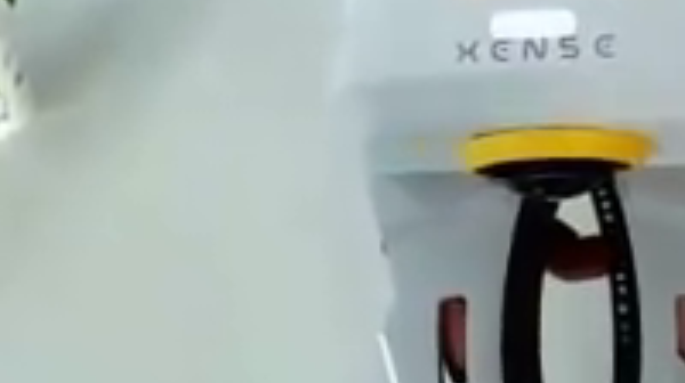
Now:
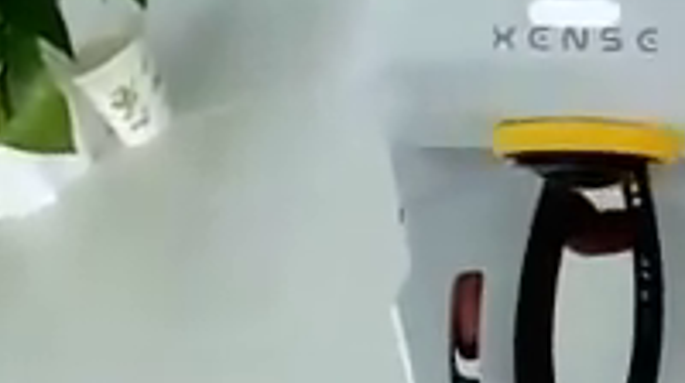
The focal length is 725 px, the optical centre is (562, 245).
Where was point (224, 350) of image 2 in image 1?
[10, 337]
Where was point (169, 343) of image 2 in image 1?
out of view
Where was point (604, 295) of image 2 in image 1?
[349, 313]
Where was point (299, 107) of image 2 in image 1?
[137, 111]
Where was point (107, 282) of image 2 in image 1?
out of view
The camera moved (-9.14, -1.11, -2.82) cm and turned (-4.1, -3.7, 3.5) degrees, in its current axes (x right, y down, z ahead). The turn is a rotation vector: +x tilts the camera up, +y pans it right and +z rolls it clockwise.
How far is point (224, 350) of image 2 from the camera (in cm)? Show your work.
In image 1: (10, 337)
Lens distortion: too large to triangulate
Depth by eye ≈ 35.0 cm
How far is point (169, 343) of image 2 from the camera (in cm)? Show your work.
In image 1: out of view, so can't triangulate
Depth by eye ≈ 35.9 cm
